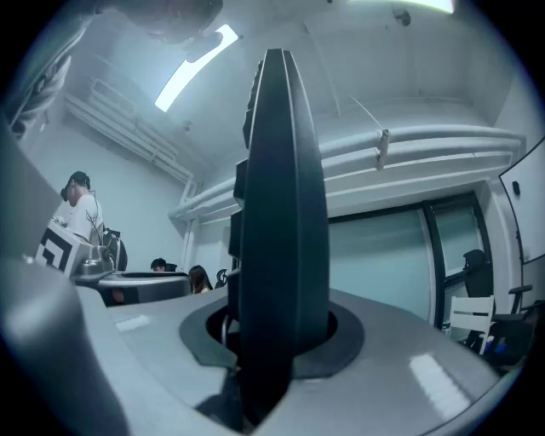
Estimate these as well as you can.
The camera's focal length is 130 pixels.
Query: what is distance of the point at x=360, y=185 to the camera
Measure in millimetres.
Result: ~1064 millimetres.
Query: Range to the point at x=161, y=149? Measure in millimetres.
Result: ~1493 millimetres.
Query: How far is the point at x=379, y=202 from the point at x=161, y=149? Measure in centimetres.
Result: ~293.6 centimetres.
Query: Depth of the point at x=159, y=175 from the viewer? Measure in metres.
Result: ~1.828 metres.
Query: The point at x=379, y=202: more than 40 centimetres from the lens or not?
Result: Yes.
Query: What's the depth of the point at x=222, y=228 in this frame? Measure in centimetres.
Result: ~186.8 centimetres.
